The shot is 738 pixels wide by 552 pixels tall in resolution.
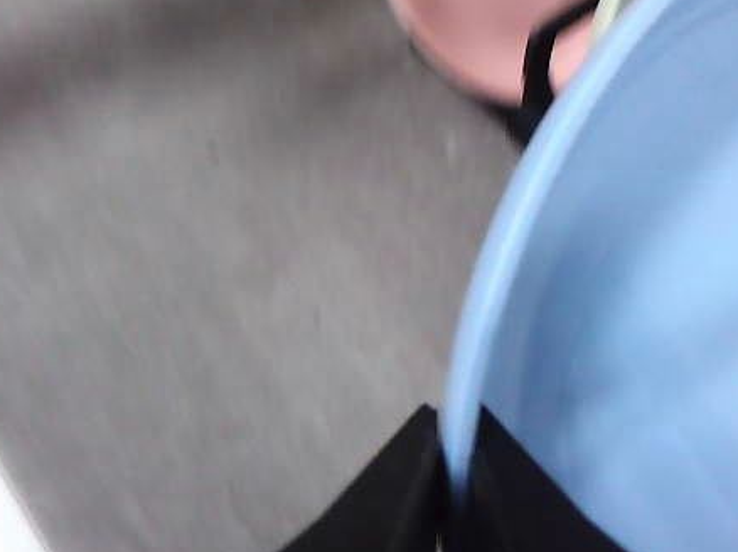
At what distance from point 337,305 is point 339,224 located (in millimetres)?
45

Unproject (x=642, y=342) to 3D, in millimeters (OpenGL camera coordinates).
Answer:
(49, -12, -133)

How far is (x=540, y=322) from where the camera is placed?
0.408ft

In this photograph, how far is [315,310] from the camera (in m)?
0.37

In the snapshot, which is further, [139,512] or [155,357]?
[155,357]

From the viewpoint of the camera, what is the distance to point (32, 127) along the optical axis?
0.42m

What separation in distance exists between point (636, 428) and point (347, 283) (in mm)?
248

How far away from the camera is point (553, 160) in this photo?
97 millimetres

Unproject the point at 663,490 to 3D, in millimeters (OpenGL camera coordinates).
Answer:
(54, -40, -138)

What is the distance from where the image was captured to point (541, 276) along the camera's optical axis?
122mm

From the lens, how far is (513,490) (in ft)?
0.30

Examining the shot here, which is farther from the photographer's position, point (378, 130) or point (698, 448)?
point (378, 130)

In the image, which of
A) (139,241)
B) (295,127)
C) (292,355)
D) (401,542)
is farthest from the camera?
(295,127)

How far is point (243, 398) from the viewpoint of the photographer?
353 millimetres

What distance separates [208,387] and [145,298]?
0.183ft

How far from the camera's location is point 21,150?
0.41 m

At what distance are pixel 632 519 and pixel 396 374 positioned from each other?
21.7 cm

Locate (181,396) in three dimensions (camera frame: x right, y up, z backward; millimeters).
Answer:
(-83, -54, -355)

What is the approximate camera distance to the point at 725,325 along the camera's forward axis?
0.449 ft

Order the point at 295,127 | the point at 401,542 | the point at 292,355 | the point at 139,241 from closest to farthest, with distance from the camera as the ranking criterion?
the point at 401,542 < the point at 292,355 < the point at 139,241 < the point at 295,127

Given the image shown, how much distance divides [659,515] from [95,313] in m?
0.30

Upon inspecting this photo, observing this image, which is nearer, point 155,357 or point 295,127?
point 155,357
